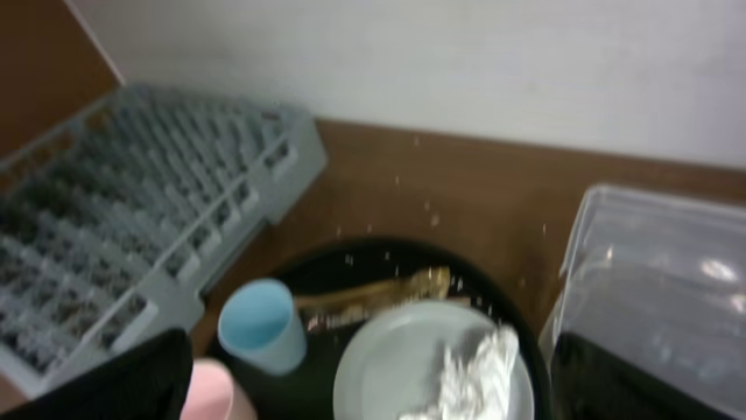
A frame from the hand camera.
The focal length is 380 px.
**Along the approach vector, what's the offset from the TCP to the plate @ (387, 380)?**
about 0.205 m

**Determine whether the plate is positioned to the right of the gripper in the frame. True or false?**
true

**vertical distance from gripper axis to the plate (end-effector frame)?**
down: 0.247 m

